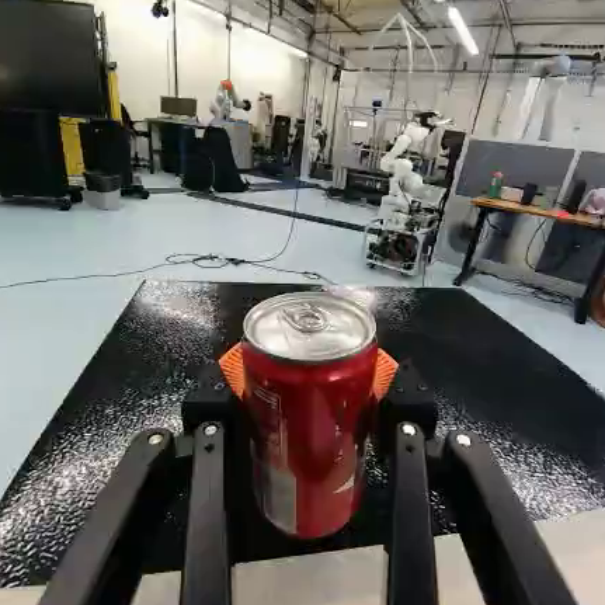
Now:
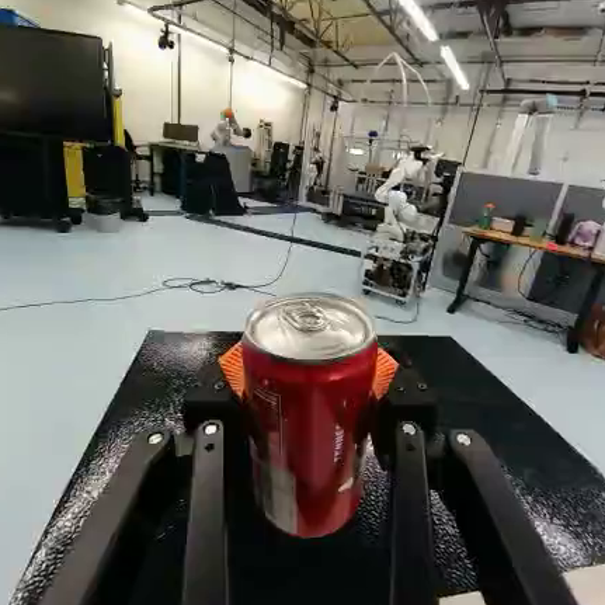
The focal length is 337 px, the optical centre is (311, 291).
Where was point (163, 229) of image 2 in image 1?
[164, 206]
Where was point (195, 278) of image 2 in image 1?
[198, 254]
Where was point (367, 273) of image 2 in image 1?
[371, 246]
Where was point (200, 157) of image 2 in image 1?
[199, 132]
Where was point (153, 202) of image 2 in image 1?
[153, 180]
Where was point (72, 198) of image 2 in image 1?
[71, 177]
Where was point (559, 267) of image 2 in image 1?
[569, 236]
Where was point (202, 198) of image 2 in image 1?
[203, 175]
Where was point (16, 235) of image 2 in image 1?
[16, 214]
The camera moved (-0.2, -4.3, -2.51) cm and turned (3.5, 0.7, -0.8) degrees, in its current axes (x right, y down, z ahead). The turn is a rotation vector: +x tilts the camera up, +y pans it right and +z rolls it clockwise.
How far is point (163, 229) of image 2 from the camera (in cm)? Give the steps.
Same point in image 1: (164, 206)
Lens distortion: small
With the camera's turn undone = (164, 206) rotated by (-3.5, -0.7, 0.8) degrees = (162, 225)
Disparity in y = 225 - 229 = -4 px, too small to triangulate
Depth ~ 432.5 cm
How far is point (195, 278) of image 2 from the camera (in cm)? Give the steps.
Same point in image 1: (198, 254)
Lens distortion: small
With the camera's turn undone = (198, 254) rotated by (-3.5, -0.7, 0.8) degrees = (194, 273)
Disparity in y = 273 - 278 = -5 px, too small to triangulate
Depth ~ 285.6 cm
